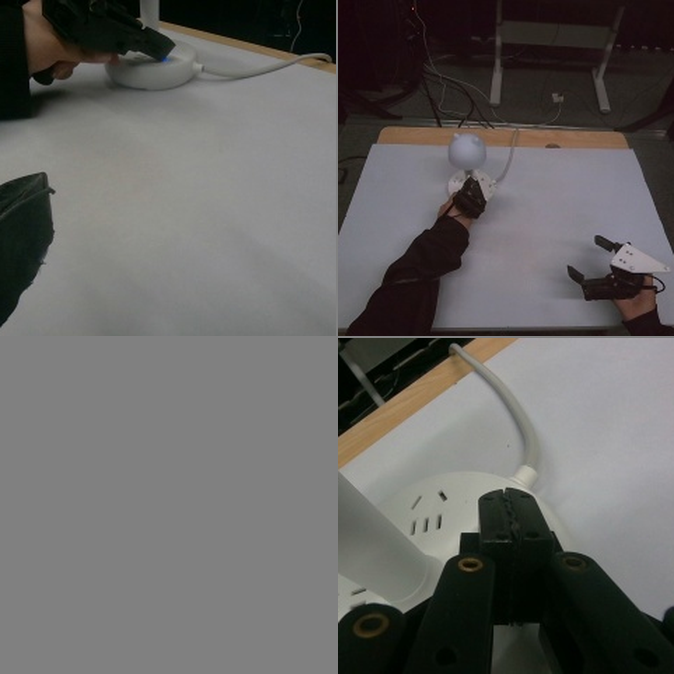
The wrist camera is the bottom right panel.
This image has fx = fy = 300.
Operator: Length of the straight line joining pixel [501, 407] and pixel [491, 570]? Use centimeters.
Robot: 16.8
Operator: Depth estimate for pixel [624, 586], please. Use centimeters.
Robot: 11.9
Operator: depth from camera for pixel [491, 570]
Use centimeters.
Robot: 6.4
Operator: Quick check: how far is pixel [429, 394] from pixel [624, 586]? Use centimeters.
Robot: 24.8
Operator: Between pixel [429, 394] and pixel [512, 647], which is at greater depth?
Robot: pixel [429, 394]
